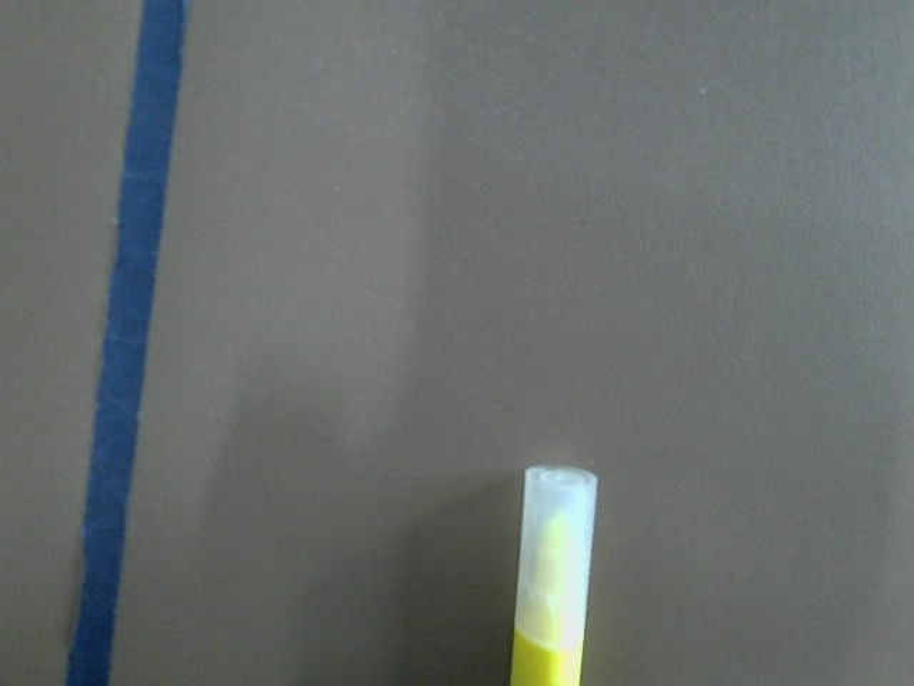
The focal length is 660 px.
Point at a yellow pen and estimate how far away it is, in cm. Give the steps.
Location: (560, 493)
Opposite edges: (519, 574), (588, 579)
Apparent size = √((588 - 519)² + (579 - 574)²) = 69 px
True size ≈ 1.5 cm
Depth = focal length × true size / apparent size = 660 × 1.5 / 69 = 14.3 cm
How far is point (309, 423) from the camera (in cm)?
15.1
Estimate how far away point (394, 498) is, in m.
0.153
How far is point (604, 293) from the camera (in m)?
0.148
